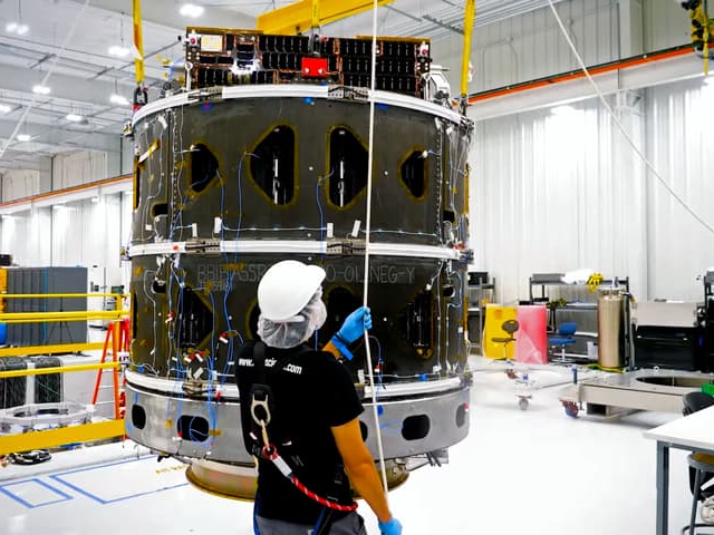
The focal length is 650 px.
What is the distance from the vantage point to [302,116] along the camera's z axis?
3358mm

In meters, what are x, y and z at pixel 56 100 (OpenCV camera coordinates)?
(-7.96, -4.42, 17.07)

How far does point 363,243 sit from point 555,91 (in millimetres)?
8253

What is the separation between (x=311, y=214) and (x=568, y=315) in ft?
34.3

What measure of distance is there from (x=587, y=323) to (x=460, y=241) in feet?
31.5

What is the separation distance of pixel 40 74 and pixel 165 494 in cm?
1201

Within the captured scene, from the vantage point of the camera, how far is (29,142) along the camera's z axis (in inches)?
829

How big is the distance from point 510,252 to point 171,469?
9870mm

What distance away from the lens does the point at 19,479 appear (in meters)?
4.90

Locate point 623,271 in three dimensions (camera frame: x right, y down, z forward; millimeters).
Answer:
(4794, 71, 11836)

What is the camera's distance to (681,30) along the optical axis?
11.0 m

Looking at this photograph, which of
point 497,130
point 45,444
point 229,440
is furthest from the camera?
point 497,130

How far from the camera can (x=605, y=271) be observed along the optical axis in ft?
39.6

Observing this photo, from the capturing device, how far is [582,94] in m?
10.3

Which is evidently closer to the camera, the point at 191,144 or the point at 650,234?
the point at 191,144

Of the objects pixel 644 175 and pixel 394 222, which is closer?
pixel 394 222

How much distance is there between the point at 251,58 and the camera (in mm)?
3567

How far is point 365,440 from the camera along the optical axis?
3.27 m

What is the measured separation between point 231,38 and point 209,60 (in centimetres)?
17

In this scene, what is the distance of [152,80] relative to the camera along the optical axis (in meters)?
16.3

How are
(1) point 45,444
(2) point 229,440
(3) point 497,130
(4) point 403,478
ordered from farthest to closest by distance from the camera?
(3) point 497,130
(1) point 45,444
(4) point 403,478
(2) point 229,440

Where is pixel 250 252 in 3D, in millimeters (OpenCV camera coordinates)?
(-550, -78, 3347)

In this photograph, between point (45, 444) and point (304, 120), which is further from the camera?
point (45, 444)
